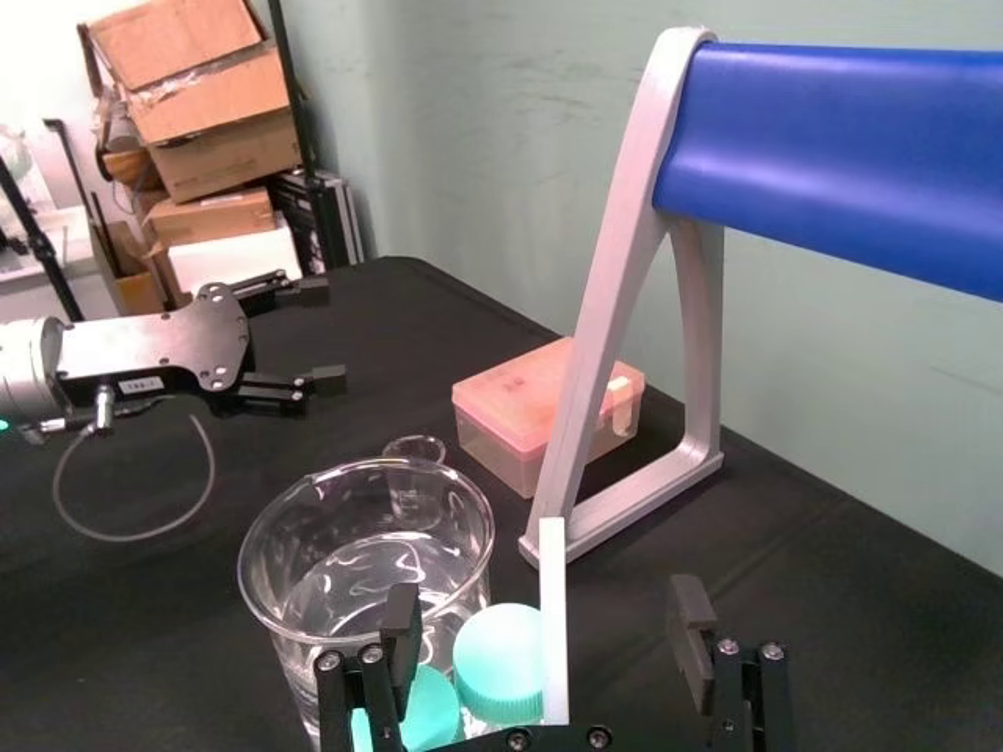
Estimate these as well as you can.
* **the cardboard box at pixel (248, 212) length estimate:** 12.1 inches.
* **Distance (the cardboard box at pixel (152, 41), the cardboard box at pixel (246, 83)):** 8.5 inches.
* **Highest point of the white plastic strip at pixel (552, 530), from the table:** 6.4 inches.
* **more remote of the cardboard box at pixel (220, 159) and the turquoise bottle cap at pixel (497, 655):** The cardboard box.
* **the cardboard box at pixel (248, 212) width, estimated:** 4.3 inches.
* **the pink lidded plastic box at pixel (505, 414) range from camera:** 16.1 inches.
